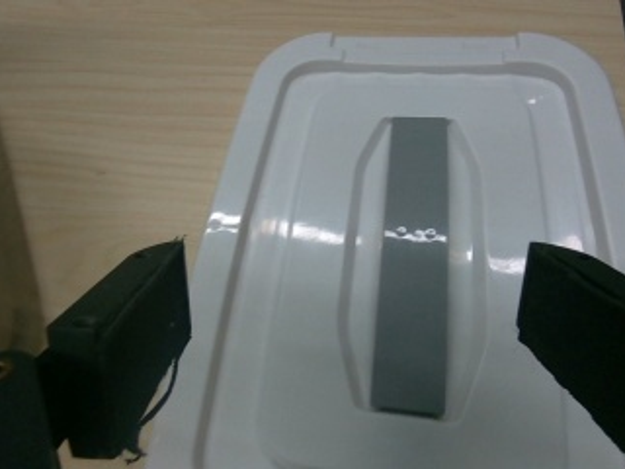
The white plastic lid at (311, 194) appears at a camera distance of 0.193 metres.
From where the picture was taken, the surface at (485, 116) is about 0.199 metres away.
distance from the surface at (428, 104) to the white plastic lid at (311, 194) is roughly 0.074 metres
In camera coordinates, the surface at (338, 227) has a depth of 0.184 metres.
By my estimate, the surface at (577, 217) is 0.173 metres from the camera.
The depth of the surface at (333, 192) is 0.192 metres.
The surface at (467, 208) has a depth from the camera of 0.181 metres.
The distance separating the surface at (577, 217) and the surface at (485, 116) is roughly 0.062 metres.
